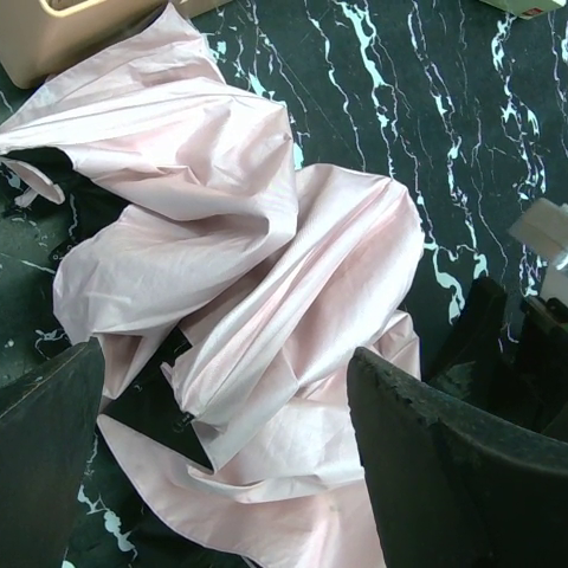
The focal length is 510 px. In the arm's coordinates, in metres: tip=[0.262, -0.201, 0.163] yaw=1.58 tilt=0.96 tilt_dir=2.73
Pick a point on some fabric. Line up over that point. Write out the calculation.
Fabric: pixel (257, 253)
Going straight down, the gripper lands at: (200, 344)
Gap right in the picture ~ 0.020 m
Gap up in the picture ~ 0.029 m
Picture right, in the arm's axes = (cos(yaw), sin(yaw)) = (cos(1.58), sin(1.58)) = (-0.009, 1.000)
Picture up, in the arm's axes = (-sin(yaw), cos(yaw)) = (-1.000, -0.009)
Move = gap right * picture right + gap up * picture up = 0.020 * (-0.009, 1.000) + 0.029 * (-1.000, -0.009) = (-0.029, 0.020) m
New position = tip + move = (0.262, -0.201) + (-0.029, 0.020) = (0.233, -0.181) m
Length of the move = sqrt((-0.029)**2 + 0.020**2) = 0.035 m
Already lined up (within 0.02 m)? 0.035 >= 0.02, so no
